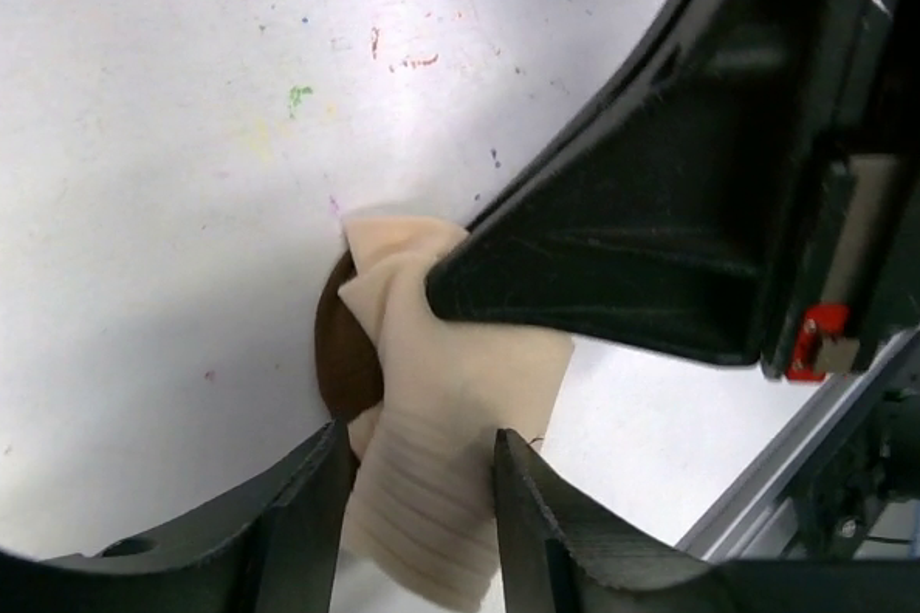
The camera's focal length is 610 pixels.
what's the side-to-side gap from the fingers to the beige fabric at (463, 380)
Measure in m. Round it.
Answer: Right 0.01 meters
